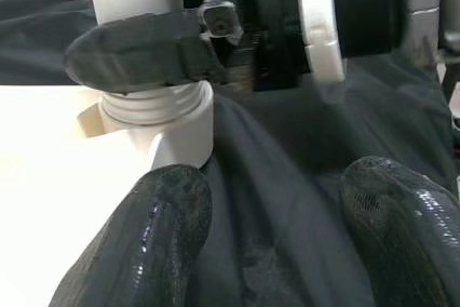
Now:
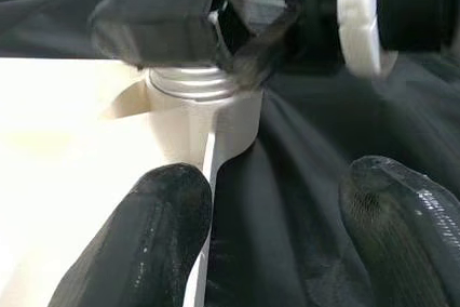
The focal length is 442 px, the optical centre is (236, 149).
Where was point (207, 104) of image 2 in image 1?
moved
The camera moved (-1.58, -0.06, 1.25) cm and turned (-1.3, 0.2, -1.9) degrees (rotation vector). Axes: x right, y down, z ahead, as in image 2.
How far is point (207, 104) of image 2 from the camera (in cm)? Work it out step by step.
In image 1: it moved, so can't triangulate
Depth by eye ≈ 20.3 cm
